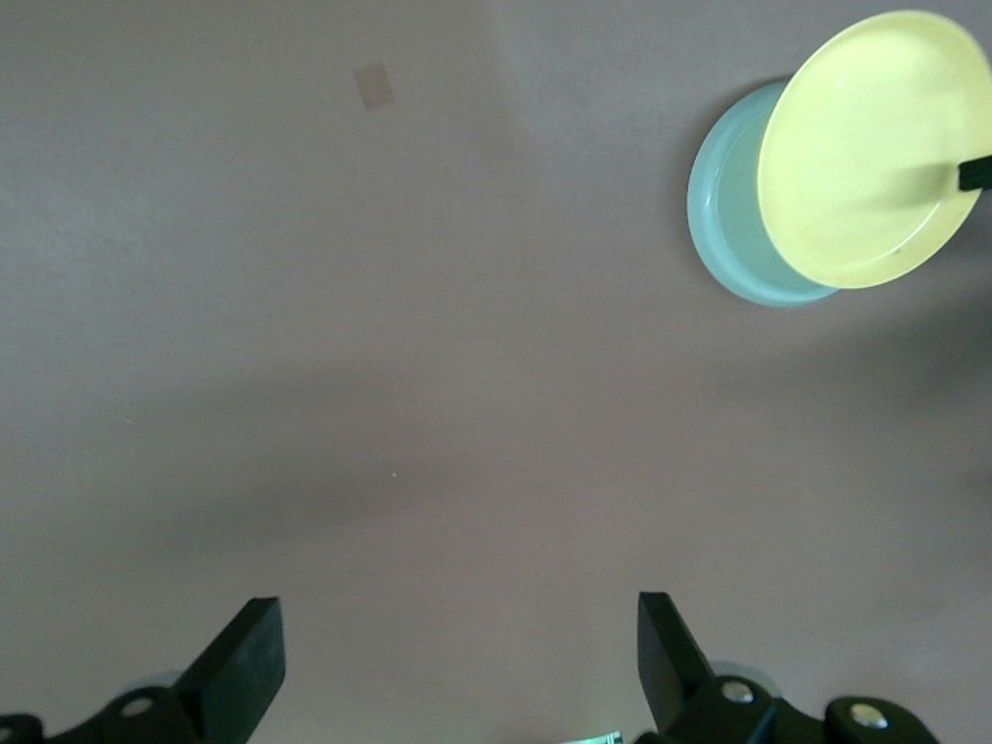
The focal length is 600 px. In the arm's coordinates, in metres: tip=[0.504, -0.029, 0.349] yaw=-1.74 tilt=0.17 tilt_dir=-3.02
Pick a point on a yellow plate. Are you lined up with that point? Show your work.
Yellow plate: at (876, 123)
Where the gripper would land: (467, 349)
Gap right in the image: about 0.253 m
Gap up in the image: about 0.156 m
Image right, in the arm's axes = (cos(yaw), sin(yaw)) = (cos(-1.74), sin(-1.74)) = (-0.168, -0.986)
Image up, in the arm's axes = (-sin(yaw), cos(yaw)) = (0.986, -0.168)
Move = gap right * image right + gap up * image up = 0.253 * (-0.168, -0.986) + 0.156 * (0.986, -0.168) = (0.111, -0.276) m
Goal = tip + move = (0.504, -0.029) + (0.111, -0.276) = (0.615, -0.305) m
Length of the move = sqrt(0.111^2 + (-0.276)^2) = 0.297 m
Lined up (within 0.02 m)? 0.297 >= 0.02, so no
